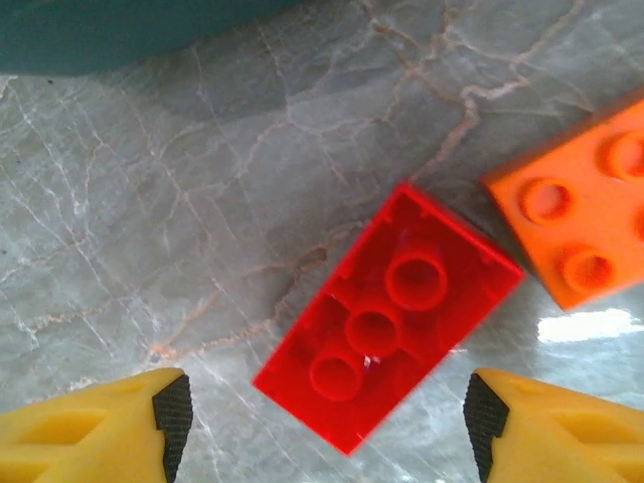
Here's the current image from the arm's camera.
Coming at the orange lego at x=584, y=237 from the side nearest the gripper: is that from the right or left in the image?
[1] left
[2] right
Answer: [1]
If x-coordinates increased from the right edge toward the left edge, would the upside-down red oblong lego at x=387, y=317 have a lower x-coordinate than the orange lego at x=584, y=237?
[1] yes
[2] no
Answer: [2]
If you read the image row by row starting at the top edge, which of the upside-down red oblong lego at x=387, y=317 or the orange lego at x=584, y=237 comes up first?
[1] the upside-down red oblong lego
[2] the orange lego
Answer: [2]
